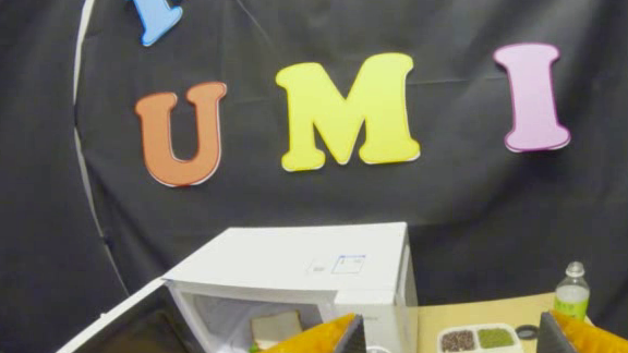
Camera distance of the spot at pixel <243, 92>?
0.90 meters
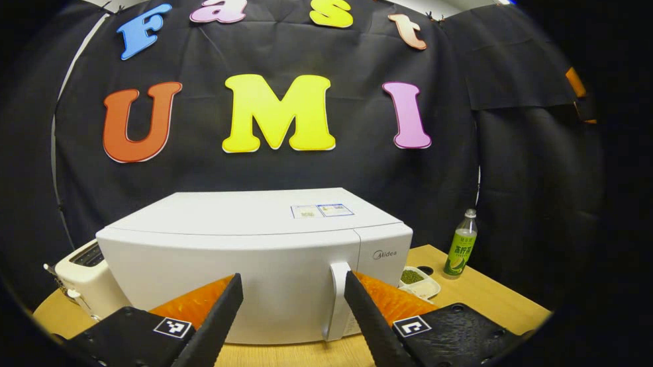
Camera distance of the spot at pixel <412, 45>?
0.67 meters
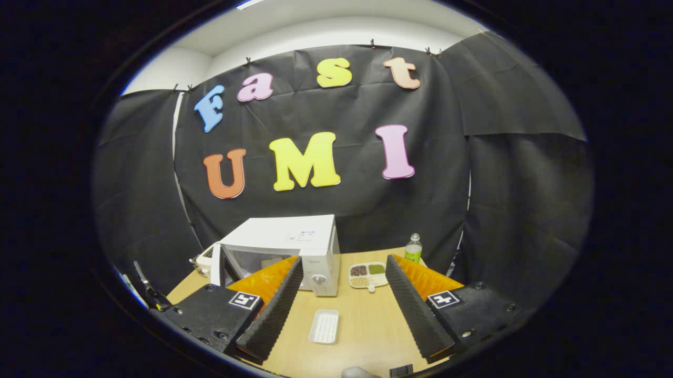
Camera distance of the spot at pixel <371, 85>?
0.70 meters
